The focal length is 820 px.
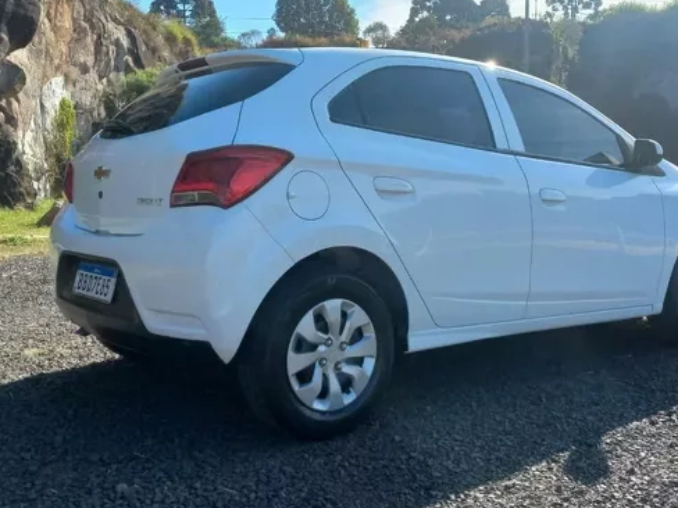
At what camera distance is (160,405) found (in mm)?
4038

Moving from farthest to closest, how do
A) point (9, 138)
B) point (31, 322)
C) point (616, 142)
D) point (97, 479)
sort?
point (9, 138)
point (31, 322)
point (616, 142)
point (97, 479)

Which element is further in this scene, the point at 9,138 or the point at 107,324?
the point at 9,138

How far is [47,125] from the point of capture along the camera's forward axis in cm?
1967

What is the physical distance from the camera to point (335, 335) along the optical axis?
3.54m

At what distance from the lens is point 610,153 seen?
195 inches

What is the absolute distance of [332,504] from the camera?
3003 mm

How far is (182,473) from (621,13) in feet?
184

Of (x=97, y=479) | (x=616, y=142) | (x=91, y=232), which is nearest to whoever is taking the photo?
(x=97, y=479)

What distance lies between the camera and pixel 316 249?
3430 millimetres

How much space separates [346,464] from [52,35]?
19355 millimetres

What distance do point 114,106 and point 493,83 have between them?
20517 mm

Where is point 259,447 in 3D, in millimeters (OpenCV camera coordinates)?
(-331, 807, 3494)

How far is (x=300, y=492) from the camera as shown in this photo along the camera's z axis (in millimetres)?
3092

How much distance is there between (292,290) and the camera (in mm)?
3384

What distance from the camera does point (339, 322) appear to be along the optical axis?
11.6ft

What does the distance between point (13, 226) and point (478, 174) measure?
1119 cm

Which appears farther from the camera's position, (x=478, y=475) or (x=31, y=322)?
(x=31, y=322)

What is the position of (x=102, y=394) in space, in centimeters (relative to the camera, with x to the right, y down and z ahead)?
(-119, 71, 423)

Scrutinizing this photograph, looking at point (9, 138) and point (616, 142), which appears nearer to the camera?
point (616, 142)

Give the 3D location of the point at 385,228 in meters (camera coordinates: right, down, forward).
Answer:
(0.21, -0.11, 3.65)

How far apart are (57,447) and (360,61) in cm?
218

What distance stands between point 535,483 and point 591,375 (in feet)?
5.25
